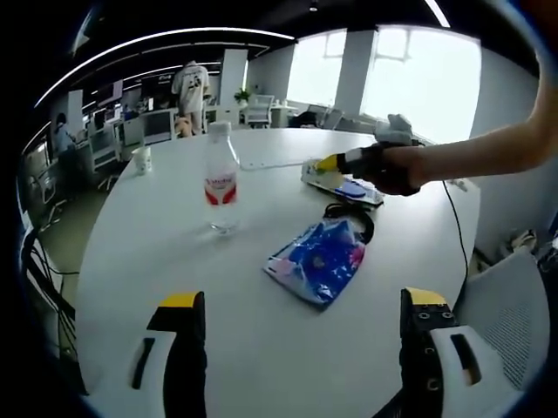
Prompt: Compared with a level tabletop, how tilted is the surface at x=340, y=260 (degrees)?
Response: about 24°

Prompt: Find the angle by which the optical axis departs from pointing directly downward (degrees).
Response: about 55°

